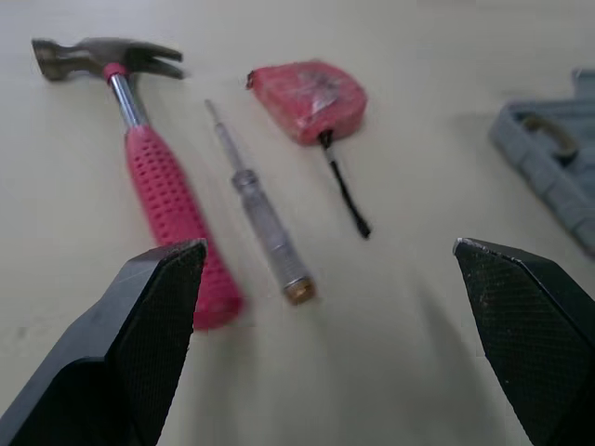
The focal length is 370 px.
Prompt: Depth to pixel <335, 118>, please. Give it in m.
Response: 0.201 metres

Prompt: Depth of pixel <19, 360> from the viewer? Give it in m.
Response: 0.113 metres

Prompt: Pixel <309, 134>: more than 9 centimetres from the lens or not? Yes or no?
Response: Yes

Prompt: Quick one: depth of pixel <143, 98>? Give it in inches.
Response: 7.6 inches

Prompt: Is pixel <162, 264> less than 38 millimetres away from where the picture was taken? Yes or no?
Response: No

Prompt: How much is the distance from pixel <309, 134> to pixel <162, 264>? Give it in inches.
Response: 5.5 inches

